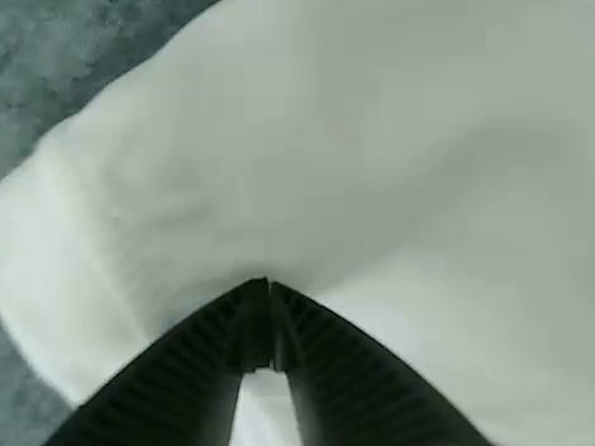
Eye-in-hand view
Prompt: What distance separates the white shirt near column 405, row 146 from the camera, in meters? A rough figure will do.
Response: 0.13

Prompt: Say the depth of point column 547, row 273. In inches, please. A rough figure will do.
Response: 5

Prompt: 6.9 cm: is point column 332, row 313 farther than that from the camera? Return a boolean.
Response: true

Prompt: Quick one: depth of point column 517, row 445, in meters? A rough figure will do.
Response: 0.15

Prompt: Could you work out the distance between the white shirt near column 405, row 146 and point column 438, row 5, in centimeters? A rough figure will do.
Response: 3

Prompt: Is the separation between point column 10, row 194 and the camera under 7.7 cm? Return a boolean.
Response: false

